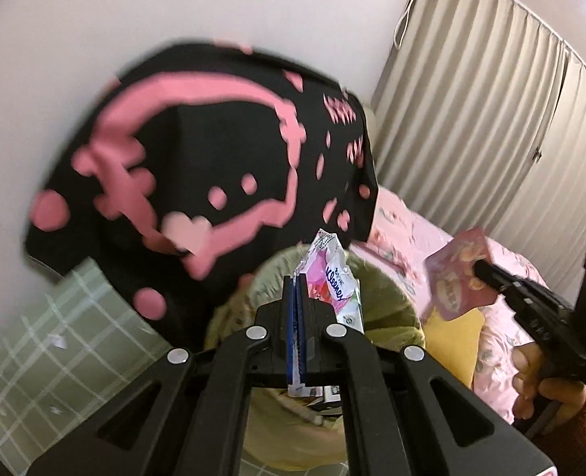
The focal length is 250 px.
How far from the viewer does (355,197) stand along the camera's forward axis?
3.223 ft

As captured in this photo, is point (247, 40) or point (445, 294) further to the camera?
point (247, 40)

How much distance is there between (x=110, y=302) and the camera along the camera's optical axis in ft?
0.60

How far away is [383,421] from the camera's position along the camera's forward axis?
0.142 feet

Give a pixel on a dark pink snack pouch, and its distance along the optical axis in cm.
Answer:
(460, 277), 19.5 cm

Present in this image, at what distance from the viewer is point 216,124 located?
0.23 m

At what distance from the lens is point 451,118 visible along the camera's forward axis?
4.645 feet

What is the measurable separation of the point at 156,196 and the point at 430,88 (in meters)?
1.94

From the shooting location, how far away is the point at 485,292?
17.8cm

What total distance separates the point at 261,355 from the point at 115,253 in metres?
0.24

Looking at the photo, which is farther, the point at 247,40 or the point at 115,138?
the point at 247,40

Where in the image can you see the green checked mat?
(51, 350)

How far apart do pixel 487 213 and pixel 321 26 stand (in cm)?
201.1

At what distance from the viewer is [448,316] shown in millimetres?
199

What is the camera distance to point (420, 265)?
1.09 metres

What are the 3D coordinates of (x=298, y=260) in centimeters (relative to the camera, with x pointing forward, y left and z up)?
(28.1, -0.7, -2.5)

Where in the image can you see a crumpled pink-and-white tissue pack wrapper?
[336, 285]

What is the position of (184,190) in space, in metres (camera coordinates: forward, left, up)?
(0.214, 0.102, 0.043)

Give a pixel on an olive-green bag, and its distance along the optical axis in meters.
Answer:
(395, 310), 0.296 meters

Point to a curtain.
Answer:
(496, 108)

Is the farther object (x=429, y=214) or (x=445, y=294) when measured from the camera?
(x=429, y=214)

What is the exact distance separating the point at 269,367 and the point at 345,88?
106.4 cm
